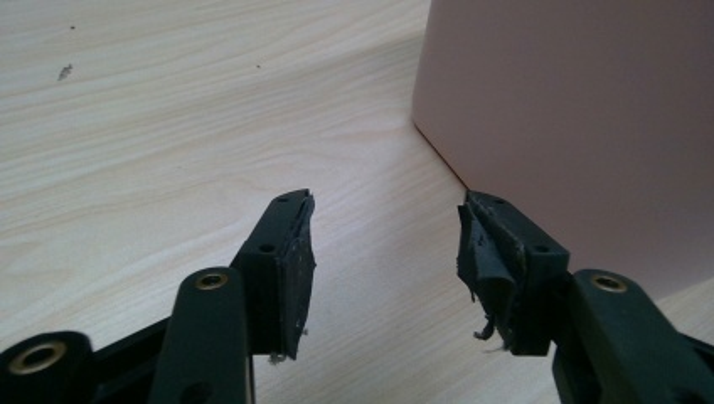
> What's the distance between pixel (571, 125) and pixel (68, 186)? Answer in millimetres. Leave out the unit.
223
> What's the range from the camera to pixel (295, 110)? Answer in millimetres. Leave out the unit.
216
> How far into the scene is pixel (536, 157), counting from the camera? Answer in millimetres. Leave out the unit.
143
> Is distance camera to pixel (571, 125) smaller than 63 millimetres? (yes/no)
No
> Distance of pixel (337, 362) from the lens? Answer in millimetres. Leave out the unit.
140
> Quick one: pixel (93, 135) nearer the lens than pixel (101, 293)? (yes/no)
No
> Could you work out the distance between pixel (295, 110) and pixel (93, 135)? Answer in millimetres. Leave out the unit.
110
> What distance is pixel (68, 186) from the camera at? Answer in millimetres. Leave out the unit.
178
